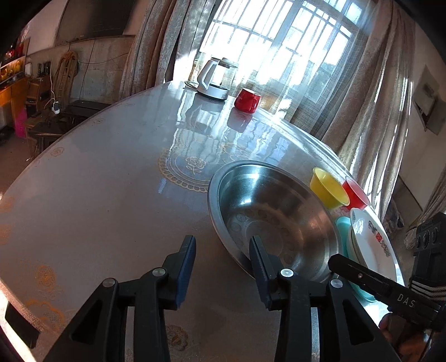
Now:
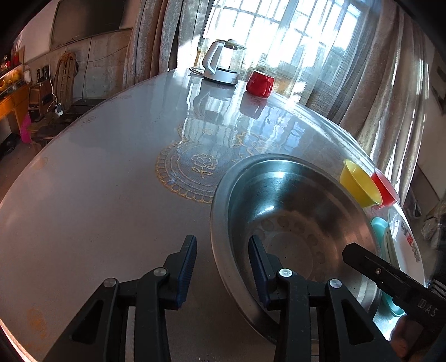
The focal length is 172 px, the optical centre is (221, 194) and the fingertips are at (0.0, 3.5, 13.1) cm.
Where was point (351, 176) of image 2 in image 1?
[319, 182]
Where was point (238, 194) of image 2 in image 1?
[223, 189]
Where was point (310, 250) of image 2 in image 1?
[282, 238]
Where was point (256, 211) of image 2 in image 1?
[237, 202]
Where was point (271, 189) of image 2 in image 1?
[249, 186]
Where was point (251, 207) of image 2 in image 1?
[233, 199]
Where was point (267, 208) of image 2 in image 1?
[246, 201]
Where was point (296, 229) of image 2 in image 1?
[272, 221]
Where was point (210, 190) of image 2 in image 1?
[199, 183]
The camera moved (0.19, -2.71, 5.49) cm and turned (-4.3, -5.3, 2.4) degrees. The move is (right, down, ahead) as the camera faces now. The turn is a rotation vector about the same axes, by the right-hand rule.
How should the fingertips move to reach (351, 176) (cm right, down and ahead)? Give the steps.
In image 1: (319, 182)
Lens distortion: too large to triangulate
Depth ≈ 22.9 cm
Right of the camera ≈ 22.1 cm
Down from the camera ≈ -3.1 cm
Offset = (right, down, depth) − fingertips = (22.1, -3.1, 22.9) − (0.0, 3.5, 13.1) = (22.1, -6.6, 9.8) cm
Is that point where the fingertips would close? no
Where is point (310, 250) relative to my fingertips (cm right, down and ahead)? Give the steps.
In image 1: (282, 238)
Lens distortion: too large to triangulate
Depth ≈ 15.0 cm
Right of the camera ≈ 9.1 cm
Down from the camera ≈ 5.7 cm
Offset = (right, down, depth) − fingertips = (9.1, 5.7, 15.0) − (0.0, 3.5, 13.1) = (9.1, 2.2, 1.9) cm
Is that point where the fingertips would close? no
